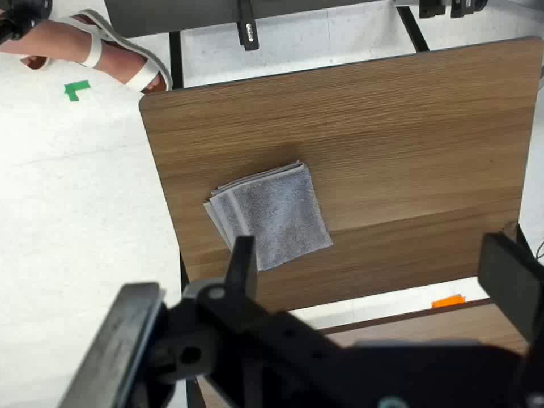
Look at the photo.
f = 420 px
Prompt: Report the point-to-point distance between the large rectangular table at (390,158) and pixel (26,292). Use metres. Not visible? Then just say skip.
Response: around 1.480 m

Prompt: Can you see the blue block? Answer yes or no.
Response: no

